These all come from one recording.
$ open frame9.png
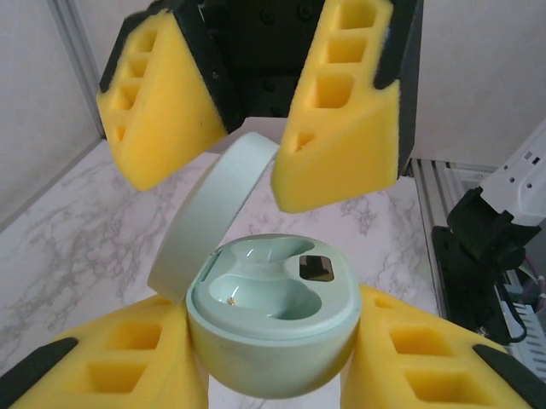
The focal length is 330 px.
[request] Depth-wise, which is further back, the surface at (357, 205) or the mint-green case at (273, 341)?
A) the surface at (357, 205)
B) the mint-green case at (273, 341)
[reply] A
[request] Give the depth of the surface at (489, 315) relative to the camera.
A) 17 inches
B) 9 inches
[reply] A
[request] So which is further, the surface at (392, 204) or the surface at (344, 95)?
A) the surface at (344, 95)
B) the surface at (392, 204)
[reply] B
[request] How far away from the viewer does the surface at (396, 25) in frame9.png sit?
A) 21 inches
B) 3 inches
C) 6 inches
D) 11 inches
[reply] B
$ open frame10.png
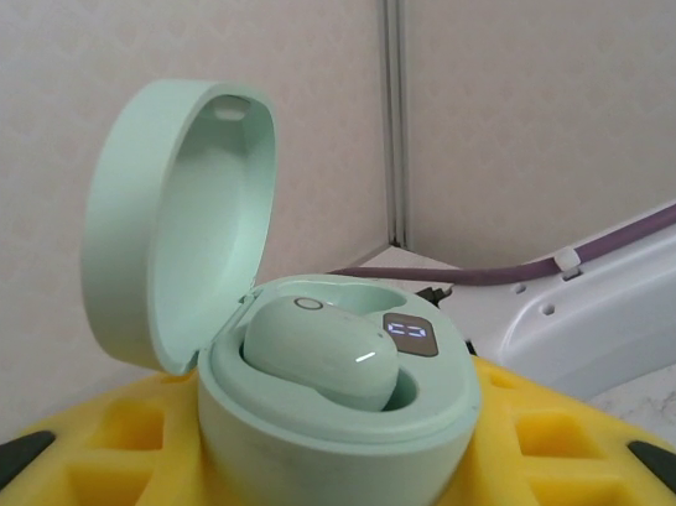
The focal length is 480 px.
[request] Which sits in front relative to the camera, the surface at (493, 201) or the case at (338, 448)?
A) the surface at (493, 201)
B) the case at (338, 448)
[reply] B
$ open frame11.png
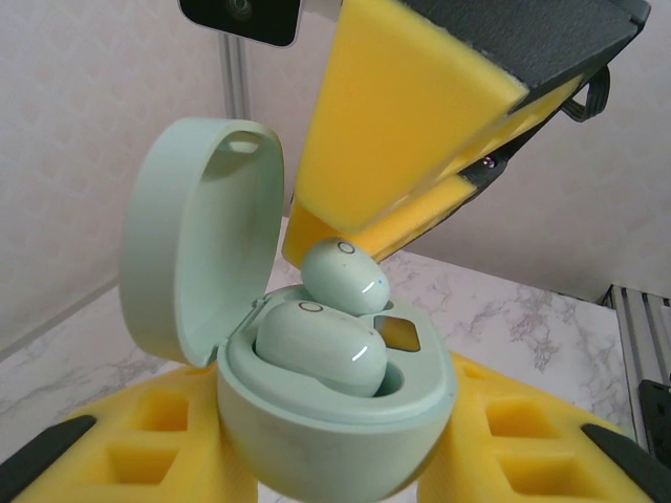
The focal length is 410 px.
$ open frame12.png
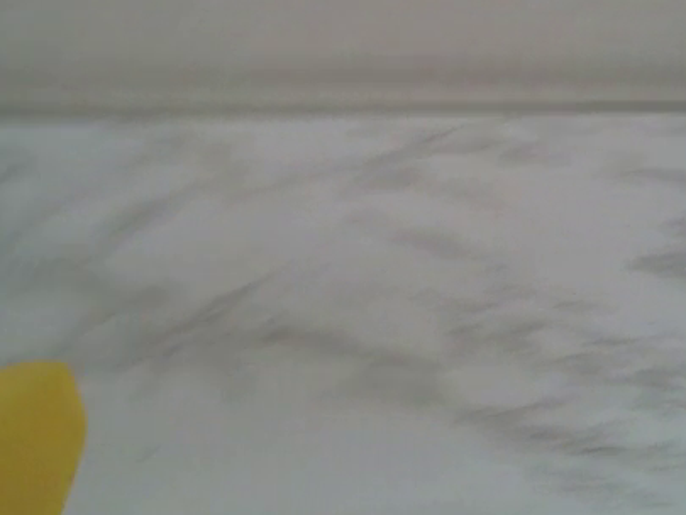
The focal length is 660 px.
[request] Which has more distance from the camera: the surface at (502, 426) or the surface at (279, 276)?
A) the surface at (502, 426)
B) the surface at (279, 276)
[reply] B
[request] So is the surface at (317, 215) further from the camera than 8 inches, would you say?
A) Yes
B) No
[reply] A
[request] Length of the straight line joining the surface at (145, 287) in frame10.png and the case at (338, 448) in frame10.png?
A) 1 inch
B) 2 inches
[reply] A
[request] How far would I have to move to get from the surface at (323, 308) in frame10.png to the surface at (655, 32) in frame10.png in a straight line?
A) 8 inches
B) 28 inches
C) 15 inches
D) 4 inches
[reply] B
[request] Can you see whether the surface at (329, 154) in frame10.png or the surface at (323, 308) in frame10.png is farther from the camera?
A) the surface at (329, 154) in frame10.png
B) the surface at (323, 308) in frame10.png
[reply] A
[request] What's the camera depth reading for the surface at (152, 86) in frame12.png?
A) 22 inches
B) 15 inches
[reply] A
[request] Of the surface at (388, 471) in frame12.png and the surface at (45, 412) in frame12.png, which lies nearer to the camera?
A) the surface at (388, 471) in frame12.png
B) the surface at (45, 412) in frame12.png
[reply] B
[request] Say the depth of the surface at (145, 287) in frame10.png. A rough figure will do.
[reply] 2 inches
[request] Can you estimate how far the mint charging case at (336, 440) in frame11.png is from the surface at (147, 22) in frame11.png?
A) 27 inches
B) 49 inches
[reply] A
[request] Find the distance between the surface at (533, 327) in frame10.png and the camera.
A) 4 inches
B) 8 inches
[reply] B
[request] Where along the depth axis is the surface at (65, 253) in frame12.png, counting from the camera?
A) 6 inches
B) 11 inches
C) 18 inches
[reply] C
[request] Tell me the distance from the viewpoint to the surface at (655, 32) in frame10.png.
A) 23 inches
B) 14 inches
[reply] A
